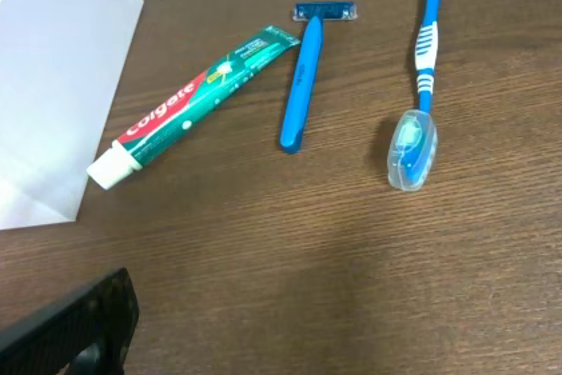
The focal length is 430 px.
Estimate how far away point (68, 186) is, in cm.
24.3
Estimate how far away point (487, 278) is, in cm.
18.7
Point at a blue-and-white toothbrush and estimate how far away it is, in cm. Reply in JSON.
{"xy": [410, 150], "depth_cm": 20.7}
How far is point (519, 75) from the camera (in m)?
0.243
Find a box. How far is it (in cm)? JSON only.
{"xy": [16, 107], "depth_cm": 21.4}
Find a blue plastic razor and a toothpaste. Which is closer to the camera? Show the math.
Blue plastic razor: at (318, 12), depth ≈ 29.4 cm
Toothpaste: at (155, 132), depth ≈ 24.4 cm
Depths: 24.4 < 29.4
Answer: toothpaste
